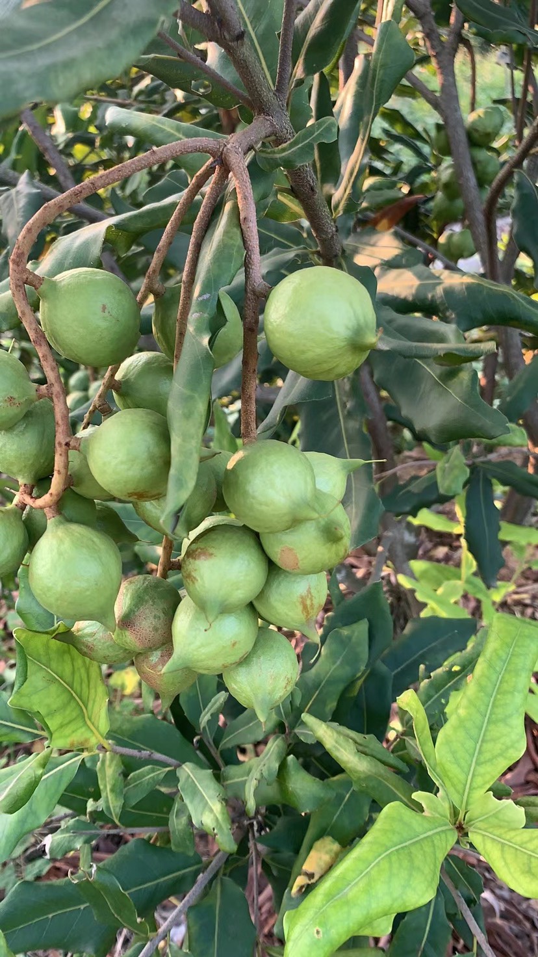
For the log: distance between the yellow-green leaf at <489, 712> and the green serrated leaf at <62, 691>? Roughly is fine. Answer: 6 inches.
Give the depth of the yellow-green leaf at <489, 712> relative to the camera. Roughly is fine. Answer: 10 inches.
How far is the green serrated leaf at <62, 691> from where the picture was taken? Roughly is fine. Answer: 11 inches.
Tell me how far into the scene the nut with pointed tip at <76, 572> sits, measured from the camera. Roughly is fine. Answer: 9 inches.
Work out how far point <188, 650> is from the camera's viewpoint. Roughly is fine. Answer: 9 inches.
